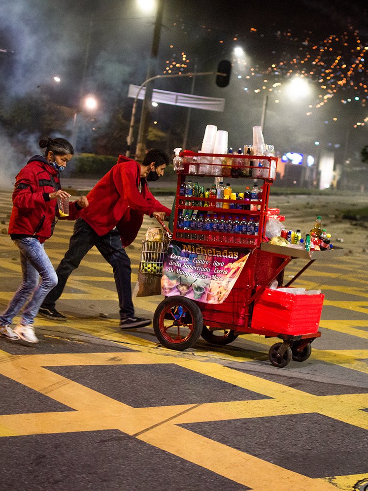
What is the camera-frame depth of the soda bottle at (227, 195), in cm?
687.1
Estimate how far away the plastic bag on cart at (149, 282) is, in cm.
725.8
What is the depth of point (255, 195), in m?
6.762
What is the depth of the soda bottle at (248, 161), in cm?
673.0
